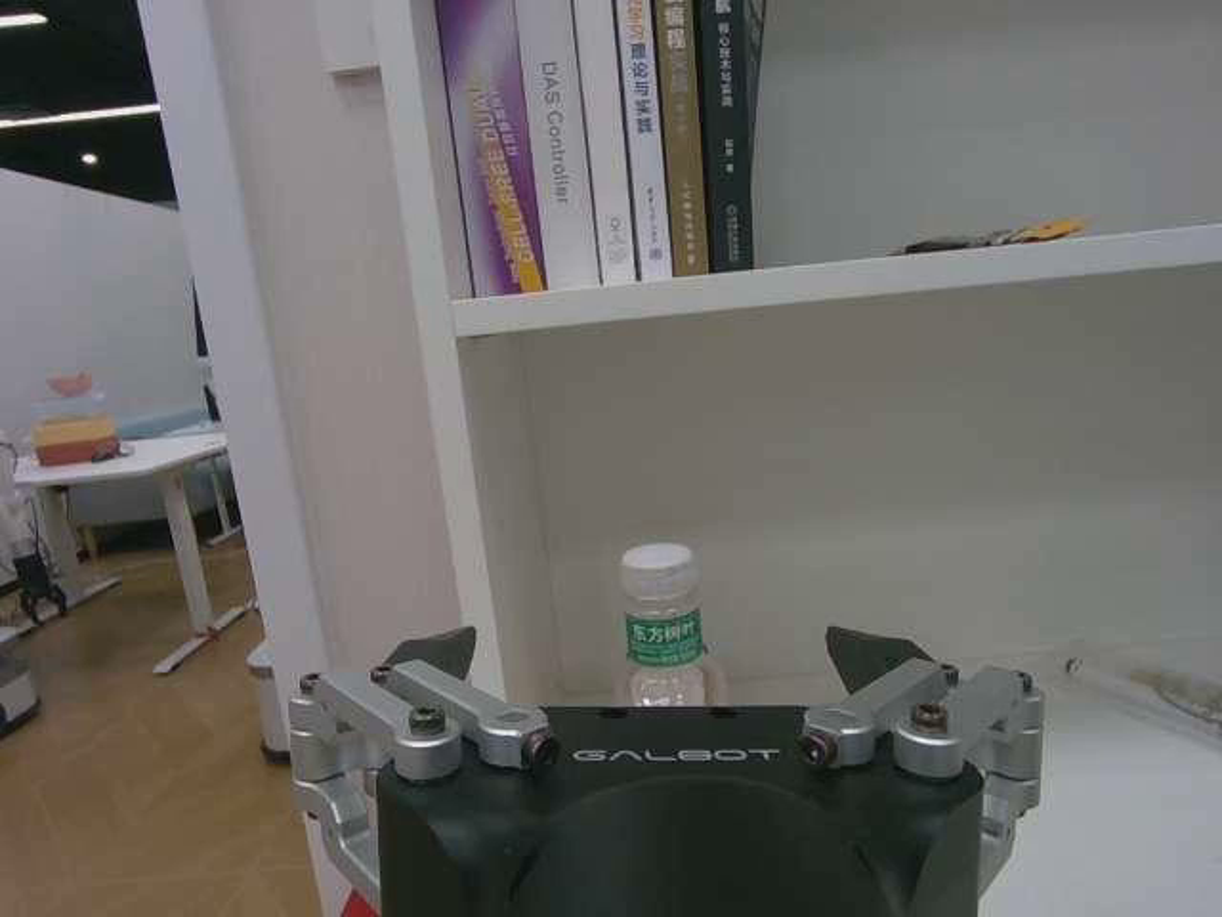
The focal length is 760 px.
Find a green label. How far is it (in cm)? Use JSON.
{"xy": [673, 640], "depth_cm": 39.7}
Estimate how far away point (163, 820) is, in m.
1.83
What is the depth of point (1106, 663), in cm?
62.2
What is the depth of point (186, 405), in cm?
478.8
